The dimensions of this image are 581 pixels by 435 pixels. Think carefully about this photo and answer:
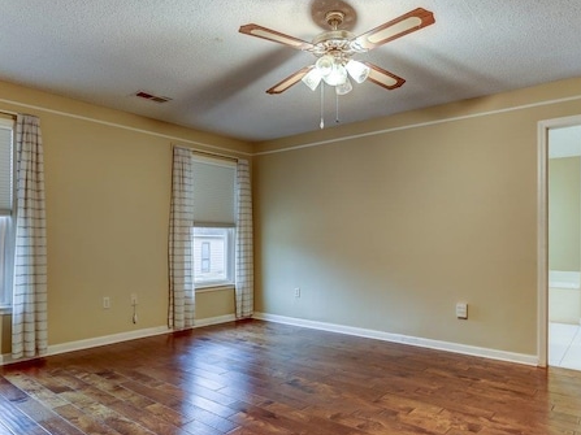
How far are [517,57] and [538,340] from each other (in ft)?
7.84

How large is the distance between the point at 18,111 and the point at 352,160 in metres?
3.43

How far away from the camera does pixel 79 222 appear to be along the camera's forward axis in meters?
4.22

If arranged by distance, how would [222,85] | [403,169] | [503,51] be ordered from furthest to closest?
[403,169], [222,85], [503,51]

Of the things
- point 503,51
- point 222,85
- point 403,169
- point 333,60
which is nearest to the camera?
point 333,60

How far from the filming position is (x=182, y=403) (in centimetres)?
279

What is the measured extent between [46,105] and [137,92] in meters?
0.87

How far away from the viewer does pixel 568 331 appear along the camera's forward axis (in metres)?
5.31

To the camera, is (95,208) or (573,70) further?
(95,208)

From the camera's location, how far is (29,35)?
9.47 ft

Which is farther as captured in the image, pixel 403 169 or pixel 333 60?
pixel 403 169

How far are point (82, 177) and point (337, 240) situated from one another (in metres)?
2.91

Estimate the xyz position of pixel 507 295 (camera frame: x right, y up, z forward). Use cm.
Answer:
(201, -73, 392)

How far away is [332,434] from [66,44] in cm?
314

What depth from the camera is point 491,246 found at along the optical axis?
404 cm

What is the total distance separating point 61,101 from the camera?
411cm

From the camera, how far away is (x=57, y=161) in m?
4.07

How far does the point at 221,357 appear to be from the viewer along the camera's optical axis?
3876 mm

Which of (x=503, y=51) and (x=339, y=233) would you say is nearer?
(x=503, y=51)

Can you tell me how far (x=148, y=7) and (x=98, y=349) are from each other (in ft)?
10.6

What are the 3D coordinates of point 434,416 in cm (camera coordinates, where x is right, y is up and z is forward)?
(91, -126, 262)

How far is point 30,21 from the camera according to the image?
2697 mm

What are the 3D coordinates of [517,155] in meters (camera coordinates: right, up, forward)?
(2.07, 0.56, 3.93)
